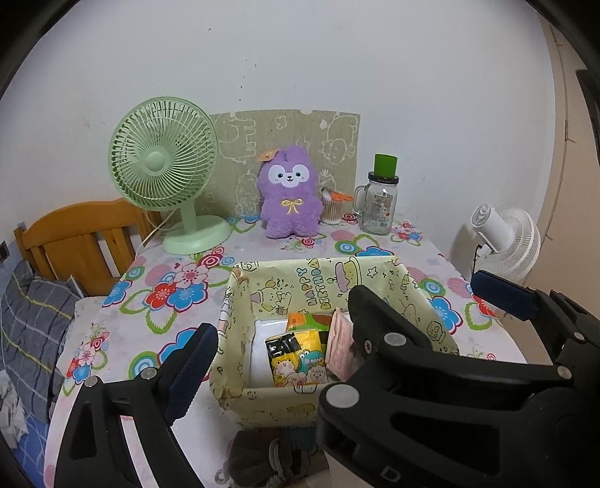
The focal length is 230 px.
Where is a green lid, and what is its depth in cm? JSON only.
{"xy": [384, 168], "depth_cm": 45.1}
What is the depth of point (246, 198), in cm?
59.0
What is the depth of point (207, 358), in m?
0.10
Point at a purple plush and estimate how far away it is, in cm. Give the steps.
Pixel: (288, 178)
Endpoints: (262, 195), (315, 189)
Apparent span = √((315 - 262)² + (195 - 189)²) = 53 px
Physical span ≈ 12.0 cm
Depth = focal length · physical span / apparent span = 230 · 12.0 / 53 = 52.1 cm
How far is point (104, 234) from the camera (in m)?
0.54
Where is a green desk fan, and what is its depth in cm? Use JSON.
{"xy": [163, 146], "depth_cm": 29.1}
